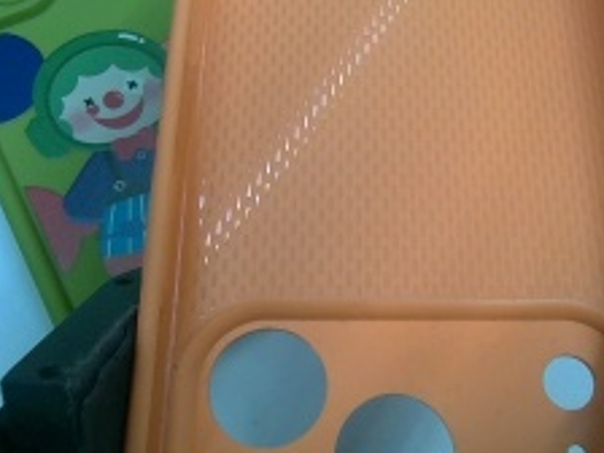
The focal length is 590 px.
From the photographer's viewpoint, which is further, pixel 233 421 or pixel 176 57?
pixel 233 421

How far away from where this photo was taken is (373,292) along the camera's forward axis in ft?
0.26

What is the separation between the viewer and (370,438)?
15.3cm

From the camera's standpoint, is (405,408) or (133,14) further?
(133,14)

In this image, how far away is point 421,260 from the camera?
8.0 cm

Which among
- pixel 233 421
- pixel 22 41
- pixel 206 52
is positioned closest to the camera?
pixel 206 52

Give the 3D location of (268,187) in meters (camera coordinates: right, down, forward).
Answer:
(-0.005, -0.005, 0.085)

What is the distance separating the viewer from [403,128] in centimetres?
8.8

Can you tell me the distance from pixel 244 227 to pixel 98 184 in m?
0.10

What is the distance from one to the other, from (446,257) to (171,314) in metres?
0.04

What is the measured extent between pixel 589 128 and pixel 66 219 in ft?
0.43

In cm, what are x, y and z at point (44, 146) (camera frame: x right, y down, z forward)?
(-7.0, -2.2, 17.0)

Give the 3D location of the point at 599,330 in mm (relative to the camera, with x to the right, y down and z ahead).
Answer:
(40, 14, 74)

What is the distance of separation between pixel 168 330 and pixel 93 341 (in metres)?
0.01

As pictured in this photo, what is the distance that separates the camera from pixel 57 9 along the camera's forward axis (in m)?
0.18

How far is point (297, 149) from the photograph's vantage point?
3.41 inches

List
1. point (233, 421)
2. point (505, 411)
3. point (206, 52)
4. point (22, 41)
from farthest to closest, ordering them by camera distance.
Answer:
point (22, 41), point (233, 421), point (206, 52), point (505, 411)

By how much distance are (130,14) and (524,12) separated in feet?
0.42

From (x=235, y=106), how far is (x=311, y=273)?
0.093 feet

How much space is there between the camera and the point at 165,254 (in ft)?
0.26

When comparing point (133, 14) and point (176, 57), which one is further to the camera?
point (133, 14)

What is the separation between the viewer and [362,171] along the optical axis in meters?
0.09

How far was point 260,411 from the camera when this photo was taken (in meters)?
0.15
